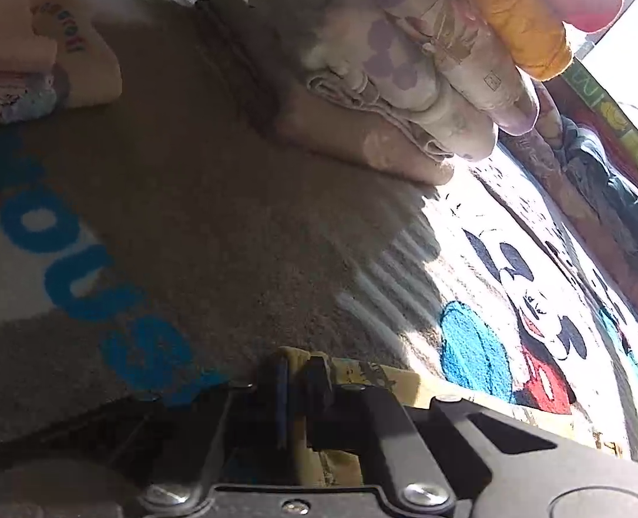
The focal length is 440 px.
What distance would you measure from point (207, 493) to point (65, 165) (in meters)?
0.15

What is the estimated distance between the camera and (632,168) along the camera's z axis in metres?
1.33

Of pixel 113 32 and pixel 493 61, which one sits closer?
pixel 113 32

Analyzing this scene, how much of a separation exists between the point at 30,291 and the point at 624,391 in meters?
0.62

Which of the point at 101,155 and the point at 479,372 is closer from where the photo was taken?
the point at 101,155

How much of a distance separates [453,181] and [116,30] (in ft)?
1.28

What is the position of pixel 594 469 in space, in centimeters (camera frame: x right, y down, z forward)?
(5.0, 3.7, 6.0)

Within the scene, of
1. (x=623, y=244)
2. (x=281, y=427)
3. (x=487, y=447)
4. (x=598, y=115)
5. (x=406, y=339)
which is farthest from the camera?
(x=598, y=115)

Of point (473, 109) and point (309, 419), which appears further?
point (473, 109)

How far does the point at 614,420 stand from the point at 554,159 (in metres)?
0.93

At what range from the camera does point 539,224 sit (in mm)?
703

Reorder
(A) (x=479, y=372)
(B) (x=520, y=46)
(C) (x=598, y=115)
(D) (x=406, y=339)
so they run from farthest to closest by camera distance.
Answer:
(C) (x=598, y=115), (B) (x=520, y=46), (A) (x=479, y=372), (D) (x=406, y=339)

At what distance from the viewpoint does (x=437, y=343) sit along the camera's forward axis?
0.24 m

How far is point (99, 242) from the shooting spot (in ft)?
0.47

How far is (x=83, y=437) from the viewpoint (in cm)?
7.1

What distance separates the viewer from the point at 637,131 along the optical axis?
1285 millimetres

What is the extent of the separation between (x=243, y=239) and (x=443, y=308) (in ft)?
0.47

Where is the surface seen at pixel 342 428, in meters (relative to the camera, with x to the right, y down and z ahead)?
(0.006, 0.042, 0.102)

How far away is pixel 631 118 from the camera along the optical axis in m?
1.29

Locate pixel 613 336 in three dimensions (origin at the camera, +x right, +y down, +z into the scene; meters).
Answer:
(0.495, 0.127, 0.606)

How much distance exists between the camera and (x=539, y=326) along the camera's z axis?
36.7 cm

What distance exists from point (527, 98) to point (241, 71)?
0.750 feet

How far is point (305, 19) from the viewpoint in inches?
10.05
